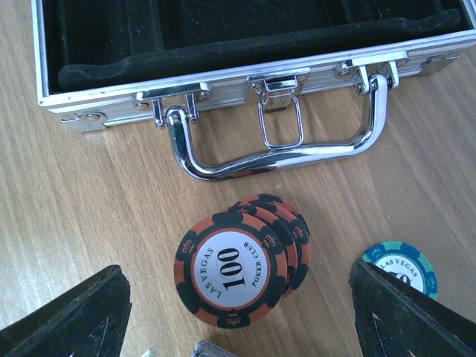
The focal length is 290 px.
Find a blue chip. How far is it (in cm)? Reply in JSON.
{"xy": [398, 266], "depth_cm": 14.0}
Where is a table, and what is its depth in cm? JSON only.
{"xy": [75, 209], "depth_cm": 14.3}
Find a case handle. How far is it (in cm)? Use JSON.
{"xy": [282, 152], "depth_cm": 14.1}
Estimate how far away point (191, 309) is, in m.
0.099
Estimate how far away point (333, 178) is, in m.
0.152
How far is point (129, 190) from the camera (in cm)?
14.6
